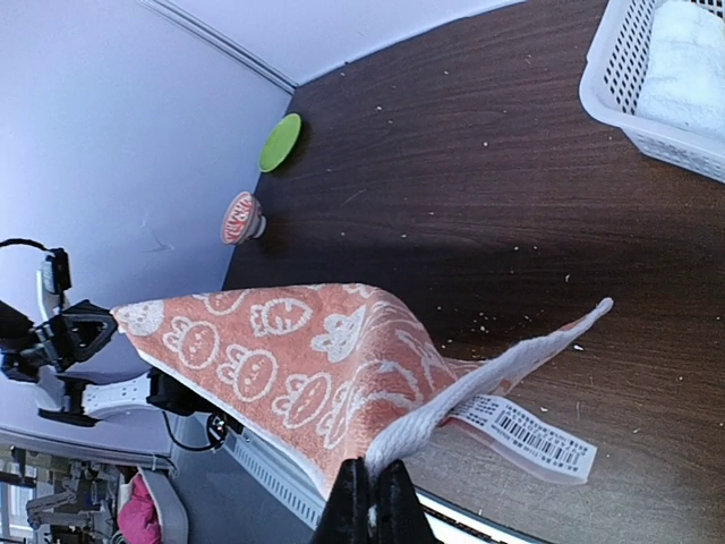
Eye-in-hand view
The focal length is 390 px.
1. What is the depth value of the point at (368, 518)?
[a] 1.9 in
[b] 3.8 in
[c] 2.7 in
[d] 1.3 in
c
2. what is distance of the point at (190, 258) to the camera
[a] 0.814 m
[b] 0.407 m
a
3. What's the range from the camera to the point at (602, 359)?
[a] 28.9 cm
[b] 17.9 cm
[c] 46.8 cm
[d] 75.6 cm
a
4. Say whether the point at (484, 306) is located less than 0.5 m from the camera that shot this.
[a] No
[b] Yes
b
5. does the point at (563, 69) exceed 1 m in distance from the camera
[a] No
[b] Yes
a
